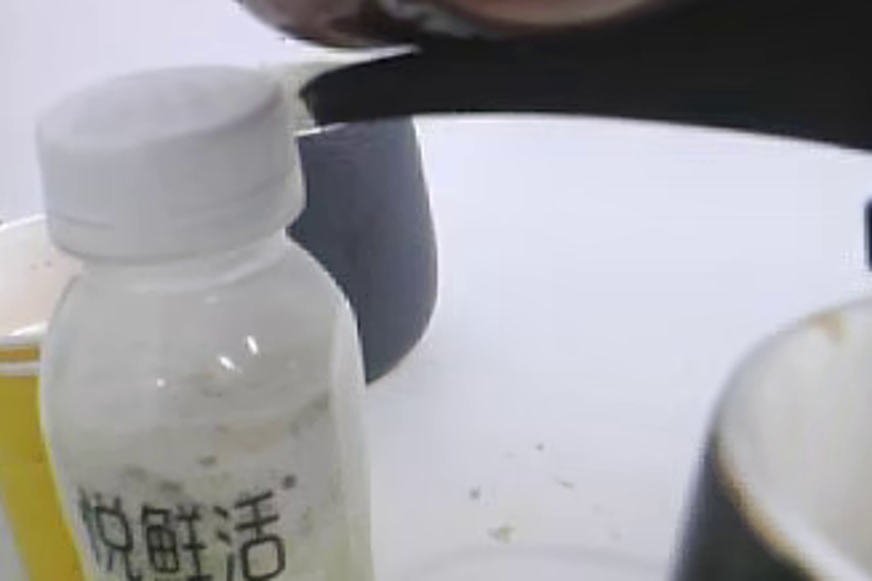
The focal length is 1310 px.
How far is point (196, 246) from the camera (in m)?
0.190
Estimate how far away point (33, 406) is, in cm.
28.5
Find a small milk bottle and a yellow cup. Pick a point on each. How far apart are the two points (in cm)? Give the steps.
Small milk bottle: pixel (204, 438), depth: about 19.9 cm
Yellow cup: pixel (17, 395), depth: about 28.5 cm
Gap in the image plane: about 4.4 cm
Depth gap = 28.5 - 19.9 = 8.6 cm
Total distance = sqrt(gap in the image plane^2 + depth gap^2) = sqrt(4.4^2 + 8.6^2) = 9.7 cm
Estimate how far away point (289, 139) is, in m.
0.199
